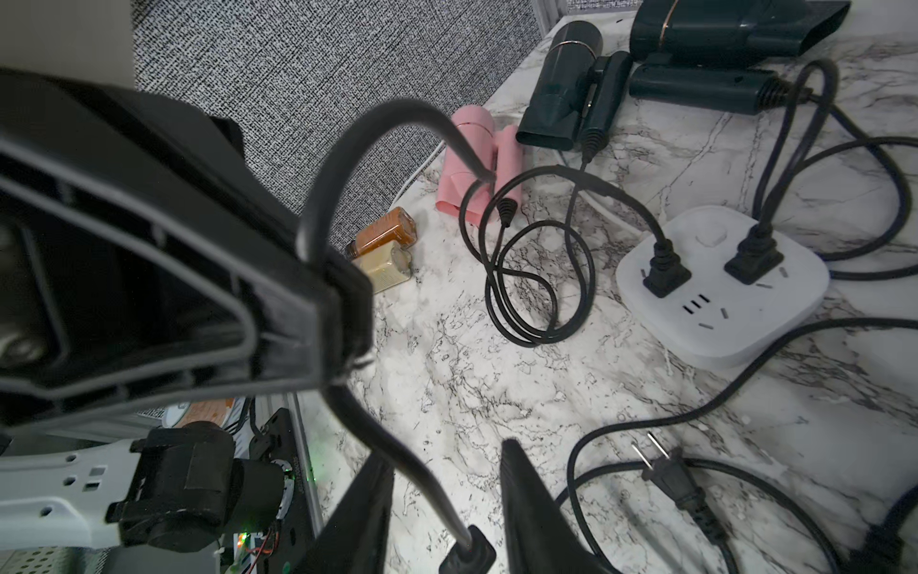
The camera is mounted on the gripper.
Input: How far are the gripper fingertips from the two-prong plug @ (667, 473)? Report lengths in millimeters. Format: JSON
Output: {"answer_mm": 183}
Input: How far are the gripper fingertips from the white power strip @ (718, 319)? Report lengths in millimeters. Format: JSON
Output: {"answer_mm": 220}
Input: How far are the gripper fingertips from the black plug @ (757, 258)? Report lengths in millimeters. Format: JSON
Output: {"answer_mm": 234}
